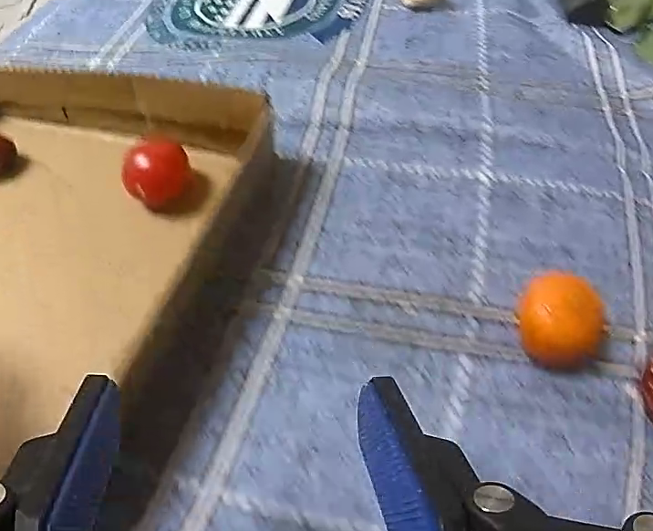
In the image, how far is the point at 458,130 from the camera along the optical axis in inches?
10.20

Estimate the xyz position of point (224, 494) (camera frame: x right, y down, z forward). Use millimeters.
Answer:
(-30, 74, 167)

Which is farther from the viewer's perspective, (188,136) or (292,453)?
(188,136)

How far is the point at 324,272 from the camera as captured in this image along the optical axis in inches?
8.52

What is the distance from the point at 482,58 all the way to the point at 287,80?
112 mm

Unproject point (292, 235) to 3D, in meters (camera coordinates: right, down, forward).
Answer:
(-0.014, -0.012, 0.228)

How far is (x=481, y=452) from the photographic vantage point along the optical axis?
6.79 inches

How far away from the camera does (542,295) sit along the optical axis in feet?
0.595

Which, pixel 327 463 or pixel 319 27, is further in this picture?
pixel 319 27

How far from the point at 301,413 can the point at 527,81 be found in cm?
21.3

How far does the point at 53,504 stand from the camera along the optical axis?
0.072m

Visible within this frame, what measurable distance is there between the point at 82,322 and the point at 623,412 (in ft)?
0.671

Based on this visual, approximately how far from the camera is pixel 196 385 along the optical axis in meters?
0.190

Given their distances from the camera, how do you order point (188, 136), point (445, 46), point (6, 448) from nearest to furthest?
point (6, 448) → point (188, 136) → point (445, 46)

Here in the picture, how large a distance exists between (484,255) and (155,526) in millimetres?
156

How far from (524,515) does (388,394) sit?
44 mm

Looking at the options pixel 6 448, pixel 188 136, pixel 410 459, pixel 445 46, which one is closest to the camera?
pixel 410 459

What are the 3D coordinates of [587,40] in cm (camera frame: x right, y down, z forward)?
(16.9, -13.5, 30.5)

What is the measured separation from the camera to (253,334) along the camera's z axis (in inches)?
7.93

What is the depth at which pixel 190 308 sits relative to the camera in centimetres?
19.8

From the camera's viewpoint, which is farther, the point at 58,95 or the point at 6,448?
the point at 58,95

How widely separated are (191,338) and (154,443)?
0.138 feet

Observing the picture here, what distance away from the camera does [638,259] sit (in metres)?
0.211
